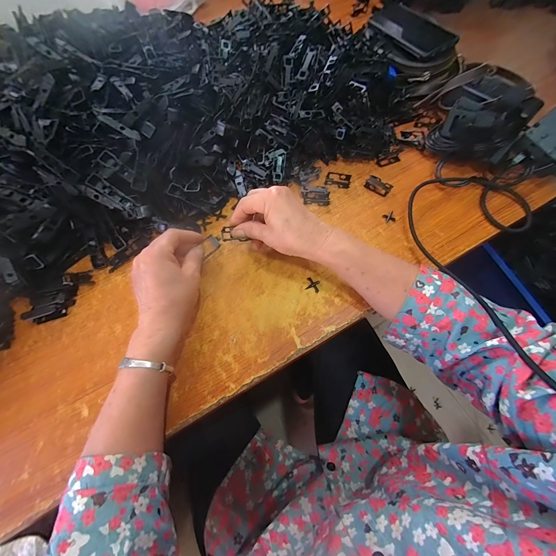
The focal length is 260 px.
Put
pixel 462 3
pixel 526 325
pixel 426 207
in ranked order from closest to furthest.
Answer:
pixel 526 325 → pixel 426 207 → pixel 462 3

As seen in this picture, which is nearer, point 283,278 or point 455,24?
point 283,278

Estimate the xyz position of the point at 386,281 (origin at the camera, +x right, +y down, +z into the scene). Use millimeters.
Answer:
(120, 4, 291)

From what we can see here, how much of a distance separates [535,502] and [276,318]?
0.27 metres

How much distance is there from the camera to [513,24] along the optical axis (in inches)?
22.99

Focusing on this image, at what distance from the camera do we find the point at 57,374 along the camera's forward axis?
0.32 metres

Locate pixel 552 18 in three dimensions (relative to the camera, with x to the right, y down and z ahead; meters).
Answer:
(0.612, -0.578, 0.583)

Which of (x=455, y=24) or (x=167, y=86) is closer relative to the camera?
(x=167, y=86)

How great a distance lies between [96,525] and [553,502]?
33.4cm

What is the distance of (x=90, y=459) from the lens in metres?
0.22

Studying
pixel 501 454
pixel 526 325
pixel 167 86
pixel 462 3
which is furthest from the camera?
pixel 462 3

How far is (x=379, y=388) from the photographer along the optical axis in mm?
421

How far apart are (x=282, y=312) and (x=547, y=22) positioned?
0.88 meters

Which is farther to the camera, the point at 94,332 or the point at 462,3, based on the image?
the point at 462,3

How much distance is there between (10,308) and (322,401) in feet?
1.63

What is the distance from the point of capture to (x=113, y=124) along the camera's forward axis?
1.266ft

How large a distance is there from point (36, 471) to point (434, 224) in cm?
57.2

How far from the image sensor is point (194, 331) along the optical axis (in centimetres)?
33.6

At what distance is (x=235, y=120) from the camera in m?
0.43

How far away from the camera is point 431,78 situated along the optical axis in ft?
1.50

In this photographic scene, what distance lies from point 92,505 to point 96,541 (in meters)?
0.02

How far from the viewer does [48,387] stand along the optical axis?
316mm

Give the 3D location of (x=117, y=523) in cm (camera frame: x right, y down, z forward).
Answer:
(-12.6, 19.2, 20.5)
